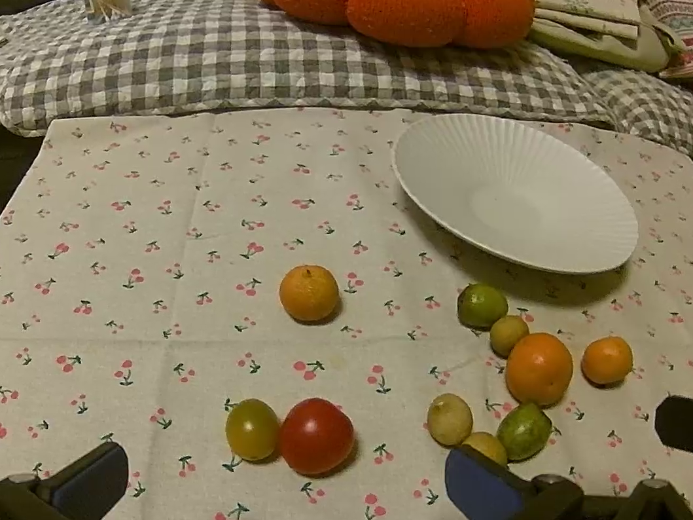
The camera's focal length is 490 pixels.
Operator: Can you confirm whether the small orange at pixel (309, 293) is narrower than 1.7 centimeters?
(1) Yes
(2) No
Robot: (2) No
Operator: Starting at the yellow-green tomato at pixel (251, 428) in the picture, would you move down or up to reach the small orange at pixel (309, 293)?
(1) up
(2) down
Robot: (1) up
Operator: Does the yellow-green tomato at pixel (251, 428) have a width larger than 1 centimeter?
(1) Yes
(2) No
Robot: (1) Yes
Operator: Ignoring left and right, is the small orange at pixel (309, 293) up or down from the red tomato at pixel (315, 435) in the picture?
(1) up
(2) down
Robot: (1) up
